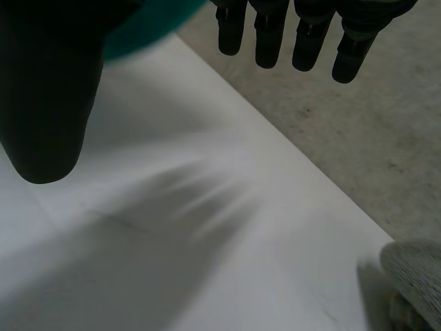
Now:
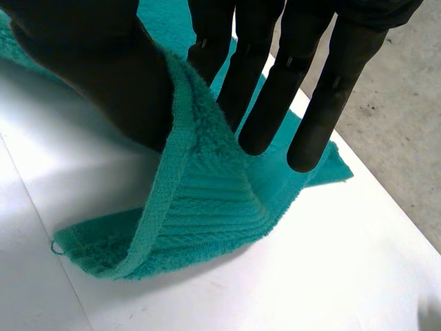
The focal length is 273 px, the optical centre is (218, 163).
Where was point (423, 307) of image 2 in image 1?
[361, 264]
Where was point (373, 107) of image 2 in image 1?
[308, 110]
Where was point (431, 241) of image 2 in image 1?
[371, 217]
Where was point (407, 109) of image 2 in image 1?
[334, 108]
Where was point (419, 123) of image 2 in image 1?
[345, 119]
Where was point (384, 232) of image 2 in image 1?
[327, 210]
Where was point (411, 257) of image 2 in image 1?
[352, 228]
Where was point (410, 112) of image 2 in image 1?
[337, 110]
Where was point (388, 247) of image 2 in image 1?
[332, 222]
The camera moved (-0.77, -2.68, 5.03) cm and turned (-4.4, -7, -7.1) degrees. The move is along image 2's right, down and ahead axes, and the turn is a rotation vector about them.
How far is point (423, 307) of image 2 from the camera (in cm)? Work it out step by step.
Same point in image 1: (361, 264)
Lens distortion: small
With the camera's turn undone = (361, 264) rotated by (4.4, 7, 7.1) degrees = (388, 267)
Shift in y = 267 - 307 = -40 px
Pixels from centre = 267 - 163 = 104 px
Depth = (focal length * move down - pixels from centre * move ahead) / shift = (273 * (-2.68) - 104 * 5.03) / (-40) = (-731.64 - 523.12) / (-40) = -1254.76 / (-40) = 31.4 cm
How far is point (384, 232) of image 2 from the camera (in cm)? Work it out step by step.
Same point in image 1: (327, 210)
Lens distortion: small
With the camera's turn undone = (327, 210) rotated by (4.4, 7, 7.1) degrees = (360, 207)
Shift in y = 207 - 232 = -25 px
Pixels from centre = 207 - 163 = 44 px
Depth = (focal length * move down - pixels from centre * move ahead) / shift = (273 * (-2.68) - 44 * 5.03) / (-25) = (-731.64 - 221.32) / (-25) = -952.96 / (-25) = 38.1 cm
